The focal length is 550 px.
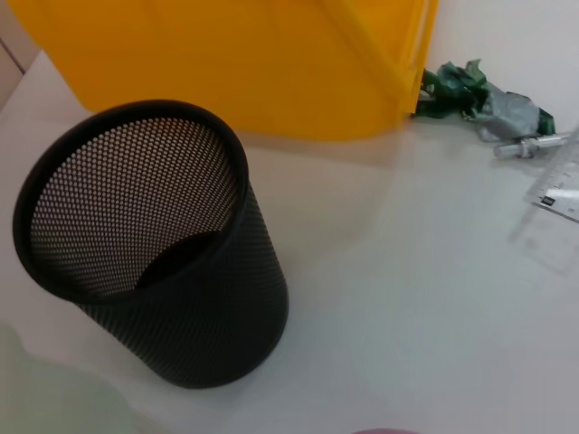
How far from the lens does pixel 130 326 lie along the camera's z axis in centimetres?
18.7

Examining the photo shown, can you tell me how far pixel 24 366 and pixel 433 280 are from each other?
201mm

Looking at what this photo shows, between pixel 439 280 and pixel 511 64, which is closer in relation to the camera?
pixel 439 280

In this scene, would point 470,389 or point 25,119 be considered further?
point 25,119

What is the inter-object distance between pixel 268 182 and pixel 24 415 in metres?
0.164

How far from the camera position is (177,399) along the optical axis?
0.252 metres

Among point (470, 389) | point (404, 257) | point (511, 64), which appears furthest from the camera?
point (511, 64)

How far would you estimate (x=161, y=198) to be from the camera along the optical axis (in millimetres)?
248

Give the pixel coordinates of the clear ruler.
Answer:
(560, 190)

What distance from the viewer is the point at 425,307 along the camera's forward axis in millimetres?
257

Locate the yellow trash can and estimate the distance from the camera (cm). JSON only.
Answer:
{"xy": [252, 63], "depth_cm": 27.1}

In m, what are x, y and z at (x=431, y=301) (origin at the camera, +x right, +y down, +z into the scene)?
(0.069, 0.038, 0.258)

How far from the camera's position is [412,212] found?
28.5 centimetres

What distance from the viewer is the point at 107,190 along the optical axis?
228 mm

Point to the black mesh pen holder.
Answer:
(154, 243)

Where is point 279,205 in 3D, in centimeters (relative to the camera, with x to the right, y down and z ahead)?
(-0.2, -0.8, 29.9)

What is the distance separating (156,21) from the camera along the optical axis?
0.853 ft

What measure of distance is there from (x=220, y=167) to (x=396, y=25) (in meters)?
0.181

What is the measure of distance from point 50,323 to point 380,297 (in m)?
0.166

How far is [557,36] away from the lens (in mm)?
333
